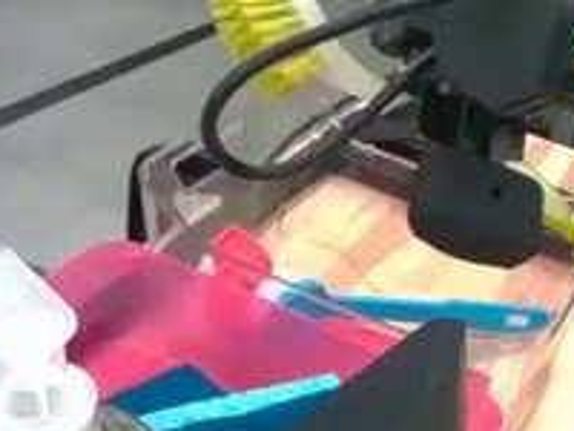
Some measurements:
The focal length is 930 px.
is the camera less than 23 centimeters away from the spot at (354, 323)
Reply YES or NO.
NO
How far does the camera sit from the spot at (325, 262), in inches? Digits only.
26.5
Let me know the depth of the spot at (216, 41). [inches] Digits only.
119.3
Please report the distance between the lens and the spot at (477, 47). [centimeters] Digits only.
35.3
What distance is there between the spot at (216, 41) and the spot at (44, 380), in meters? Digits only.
2.864
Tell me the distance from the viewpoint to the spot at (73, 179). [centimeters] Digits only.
232.3
